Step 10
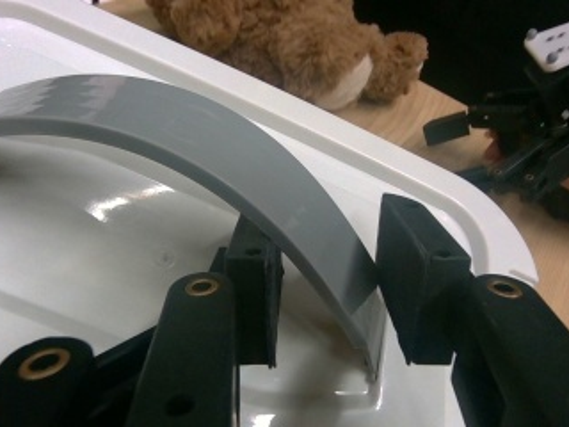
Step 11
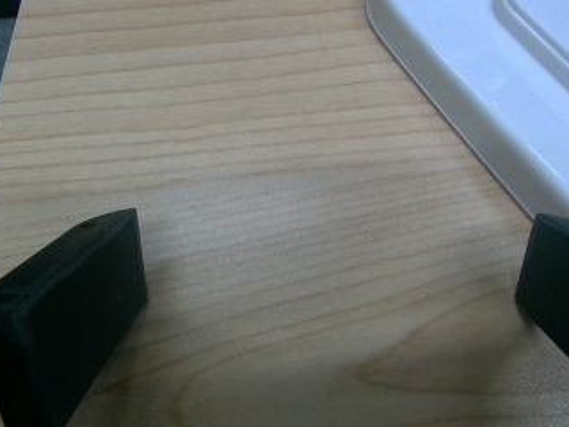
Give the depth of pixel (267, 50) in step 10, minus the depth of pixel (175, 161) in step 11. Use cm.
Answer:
20.4 centimeters
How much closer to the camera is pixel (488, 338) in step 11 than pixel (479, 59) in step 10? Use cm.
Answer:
91.6 centimeters
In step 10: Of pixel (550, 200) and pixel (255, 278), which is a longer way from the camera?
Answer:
pixel (550, 200)
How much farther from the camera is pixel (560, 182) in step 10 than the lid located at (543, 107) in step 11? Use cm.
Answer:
15.7 centimeters
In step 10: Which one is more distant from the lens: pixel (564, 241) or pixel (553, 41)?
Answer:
pixel (564, 241)
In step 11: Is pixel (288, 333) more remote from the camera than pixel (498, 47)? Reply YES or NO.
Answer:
NO
